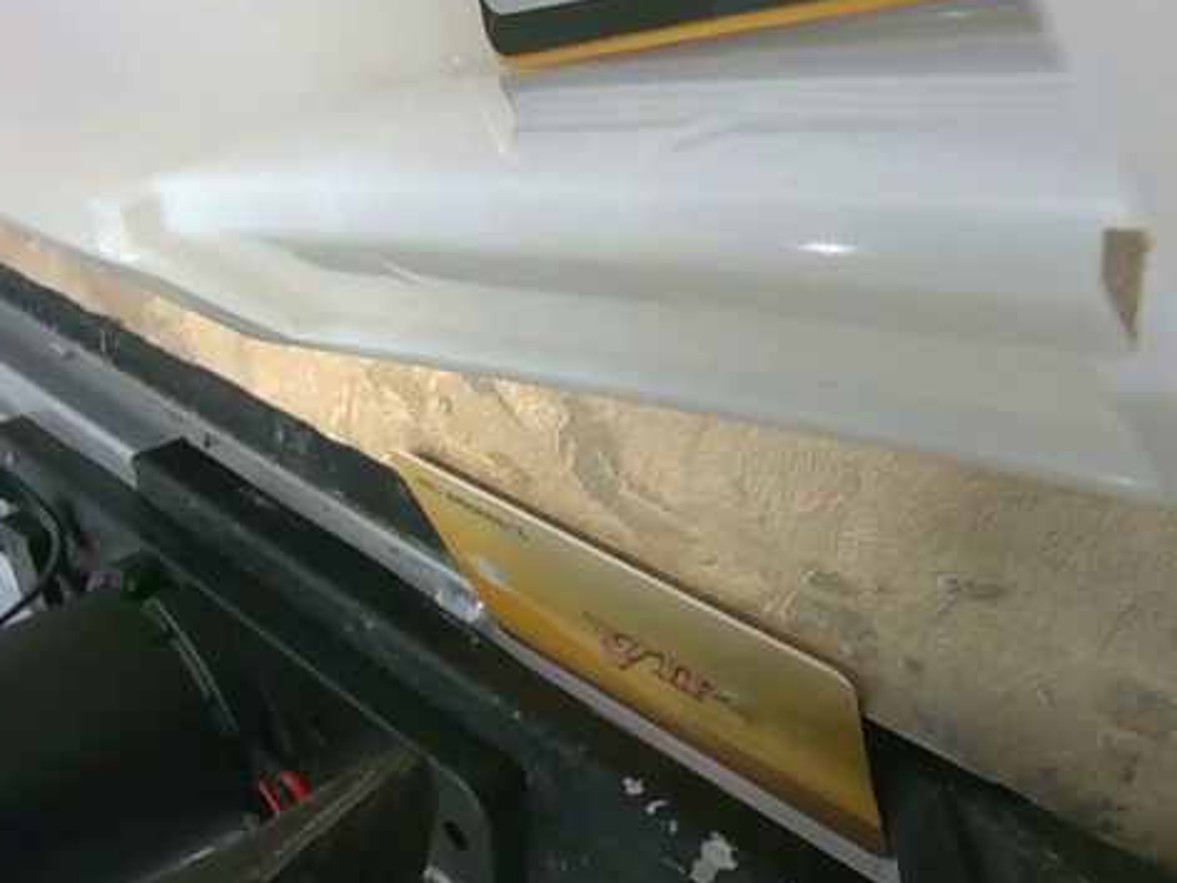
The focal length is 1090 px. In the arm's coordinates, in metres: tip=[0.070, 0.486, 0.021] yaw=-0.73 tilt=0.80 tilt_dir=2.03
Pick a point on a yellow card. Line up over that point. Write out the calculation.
Yellow card: at (699, 669)
Going straight down, the gripper lands at: (738, 755)
Gap right in the picture ≈ -0.005 m
Gap up in the picture ≈ 0.014 m
Picture right, in the arm's axes = (cos(yaw), sin(yaw)) = (cos(-0.73), sin(-0.73)) = (0.745, -0.667)
Picture up, in the arm's axes = (-sin(yaw), cos(yaw)) = (0.667, 0.745)
Move = gap right * picture right + gap up * picture up = -0.005 * (0.745, -0.667) + 0.014 * (0.667, 0.745) = (0.006, 0.014) m
New position = tip + move = (0.070, 0.486) + (0.006, 0.014) = (0.076, 0.500) m
Length of the move = sqrt(0.006^2 + 0.014^2) = 0.015 m
Lined up before the move (within 0.02 m)? 0.015 < 0.02, so yes
